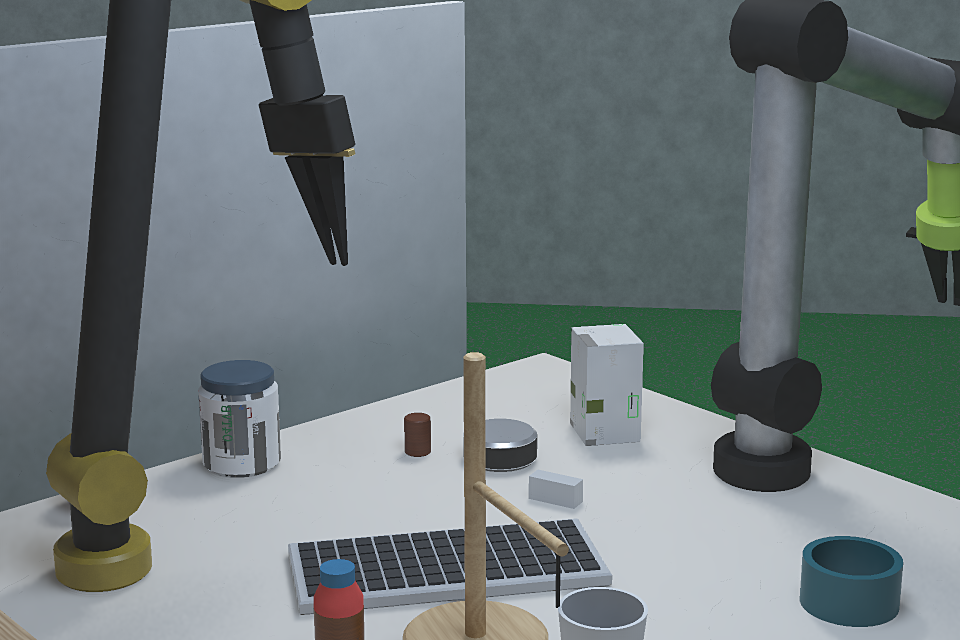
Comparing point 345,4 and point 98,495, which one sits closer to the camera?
point 98,495

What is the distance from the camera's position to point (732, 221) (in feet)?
15.526

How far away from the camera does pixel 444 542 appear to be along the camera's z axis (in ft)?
5.230

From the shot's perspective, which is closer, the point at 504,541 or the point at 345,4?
the point at 504,541

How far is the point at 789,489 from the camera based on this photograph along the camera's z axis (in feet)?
5.761

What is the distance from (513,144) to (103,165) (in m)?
3.330

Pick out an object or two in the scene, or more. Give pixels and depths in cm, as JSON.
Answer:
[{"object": "cylinder", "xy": [417, 434], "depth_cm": 183.9}, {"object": "box", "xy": [606, 384], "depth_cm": 186.0}]

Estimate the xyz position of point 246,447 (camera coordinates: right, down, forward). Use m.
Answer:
(-0.260, 0.142, 1.778)

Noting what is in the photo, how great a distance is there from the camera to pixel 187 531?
5.446 feet

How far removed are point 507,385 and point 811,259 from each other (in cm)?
283.8

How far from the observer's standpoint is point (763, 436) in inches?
69.00

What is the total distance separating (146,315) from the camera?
1.980 m

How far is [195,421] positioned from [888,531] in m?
0.896

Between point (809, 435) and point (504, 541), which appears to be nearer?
point (504, 541)

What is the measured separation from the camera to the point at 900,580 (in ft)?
4.833

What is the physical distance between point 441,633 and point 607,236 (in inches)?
135.11

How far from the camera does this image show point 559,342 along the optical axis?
4.527 meters

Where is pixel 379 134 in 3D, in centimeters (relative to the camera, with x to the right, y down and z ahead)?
(-13.6, -25.1, 215.5)
